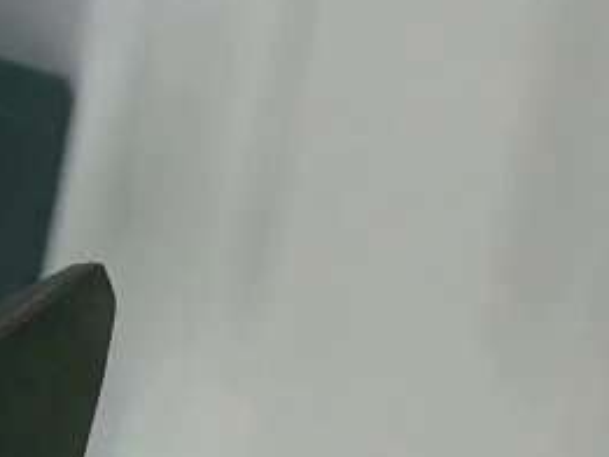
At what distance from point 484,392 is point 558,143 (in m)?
0.123

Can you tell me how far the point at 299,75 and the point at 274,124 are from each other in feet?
0.109

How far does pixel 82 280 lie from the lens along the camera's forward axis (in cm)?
14.2

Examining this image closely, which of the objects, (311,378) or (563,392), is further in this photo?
(311,378)

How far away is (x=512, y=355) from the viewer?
42.5 cm

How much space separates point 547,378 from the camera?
411mm

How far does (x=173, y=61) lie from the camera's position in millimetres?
618

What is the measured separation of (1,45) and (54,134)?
14.6cm

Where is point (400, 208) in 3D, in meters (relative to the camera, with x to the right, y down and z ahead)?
(0.051, -0.011, 0.477)

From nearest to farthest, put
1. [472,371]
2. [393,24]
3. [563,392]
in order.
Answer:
[563,392], [472,371], [393,24]

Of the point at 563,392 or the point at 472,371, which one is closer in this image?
the point at 563,392

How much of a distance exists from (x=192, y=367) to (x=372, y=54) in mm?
220

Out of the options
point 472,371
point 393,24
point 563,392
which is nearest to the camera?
point 563,392

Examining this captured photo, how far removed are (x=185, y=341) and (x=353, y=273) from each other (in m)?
0.137

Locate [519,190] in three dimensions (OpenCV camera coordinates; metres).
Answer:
(0.103, -0.019, 0.431)

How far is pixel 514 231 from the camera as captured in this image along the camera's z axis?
0.430 meters

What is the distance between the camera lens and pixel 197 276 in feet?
1.894

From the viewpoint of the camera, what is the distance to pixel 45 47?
726 millimetres

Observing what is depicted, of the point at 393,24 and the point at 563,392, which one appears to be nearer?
the point at 563,392

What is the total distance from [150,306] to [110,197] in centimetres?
9.1

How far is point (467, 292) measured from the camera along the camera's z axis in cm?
44.4

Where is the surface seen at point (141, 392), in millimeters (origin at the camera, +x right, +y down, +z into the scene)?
(-103, 104, 601)

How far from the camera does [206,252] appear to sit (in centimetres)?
57.5
